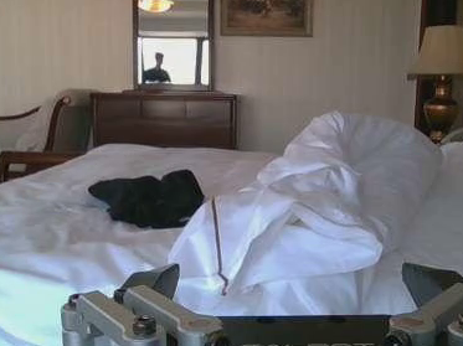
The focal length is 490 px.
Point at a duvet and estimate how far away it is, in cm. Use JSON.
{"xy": [325, 194], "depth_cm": 74.3}
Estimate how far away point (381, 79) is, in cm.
432.0
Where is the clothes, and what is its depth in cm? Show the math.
Location: (149, 199)
Opposite edges: (107, 208), (204, 195)
Apparent size = sqrt((204 - 107)^2 + (208 - 195)^2) = 98 px
Physical size: about 23.7 cm
Distance = focal length * physical size / apparent size = 490 * 23.7 / 98 = 118.5 cm
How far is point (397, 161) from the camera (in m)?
1.306
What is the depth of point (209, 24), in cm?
422.2
